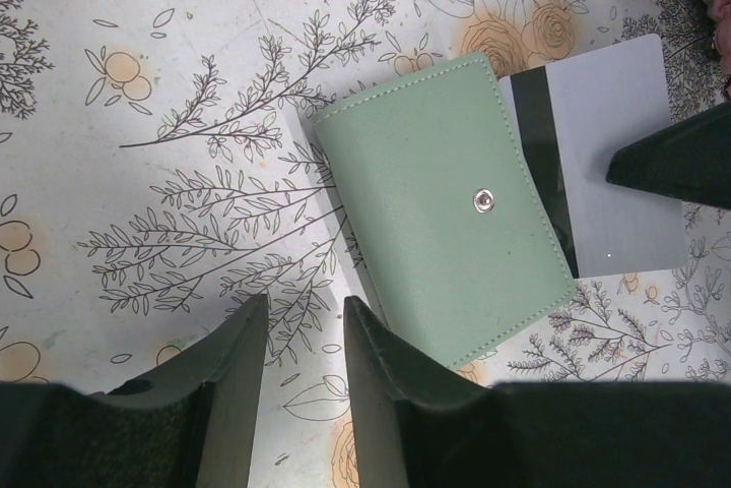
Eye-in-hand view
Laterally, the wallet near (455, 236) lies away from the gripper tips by 55 millimetres right.
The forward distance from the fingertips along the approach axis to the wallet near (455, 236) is 26 millimetres.
